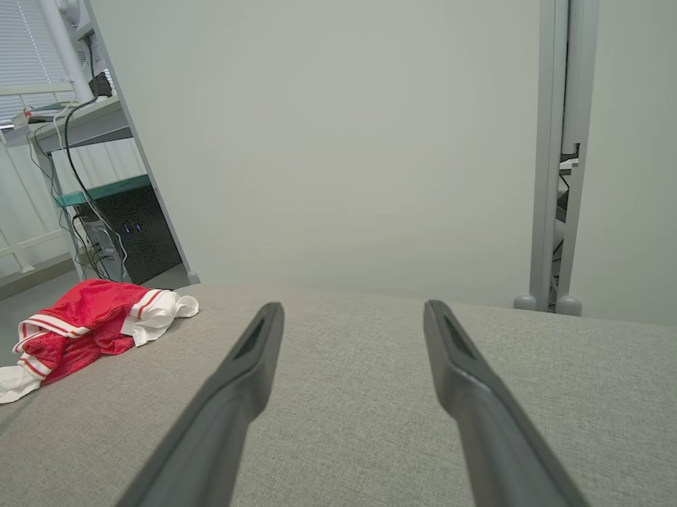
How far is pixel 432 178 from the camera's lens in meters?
0.608

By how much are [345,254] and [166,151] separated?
54.3 cm

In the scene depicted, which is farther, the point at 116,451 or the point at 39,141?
the point at 39,141

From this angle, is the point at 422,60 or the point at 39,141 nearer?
the point at 422,60

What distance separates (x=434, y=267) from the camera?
0.669m

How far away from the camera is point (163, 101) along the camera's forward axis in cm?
83.3

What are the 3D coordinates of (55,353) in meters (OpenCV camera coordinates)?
(-0.323, 0.115, 0.394)

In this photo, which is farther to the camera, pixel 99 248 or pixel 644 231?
pixel 99 248

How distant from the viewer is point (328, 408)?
27.2 cm

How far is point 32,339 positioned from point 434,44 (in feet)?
2.200

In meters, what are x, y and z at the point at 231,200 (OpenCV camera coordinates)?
(-0.262, -0.130, 0.857)

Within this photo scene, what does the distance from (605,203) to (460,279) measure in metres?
0.258

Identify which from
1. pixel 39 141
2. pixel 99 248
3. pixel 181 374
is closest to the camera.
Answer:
pixel 181 374

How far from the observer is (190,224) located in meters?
0.964

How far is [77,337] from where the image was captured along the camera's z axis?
0.406 metres

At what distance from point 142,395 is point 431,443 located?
272 mm

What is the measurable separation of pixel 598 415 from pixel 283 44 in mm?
706

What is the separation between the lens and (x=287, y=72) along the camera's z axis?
0.659 m

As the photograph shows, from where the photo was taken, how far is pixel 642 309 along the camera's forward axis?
52.8 cm

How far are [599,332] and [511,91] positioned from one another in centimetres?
36.9

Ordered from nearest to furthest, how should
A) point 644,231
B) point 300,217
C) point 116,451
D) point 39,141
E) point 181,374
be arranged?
point 116,451 < point 181,374 < point 644,231 < point 300,217 < point 39,141

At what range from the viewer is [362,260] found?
2.430 feet

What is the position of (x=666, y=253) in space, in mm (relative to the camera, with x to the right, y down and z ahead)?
(482, -1, 486)
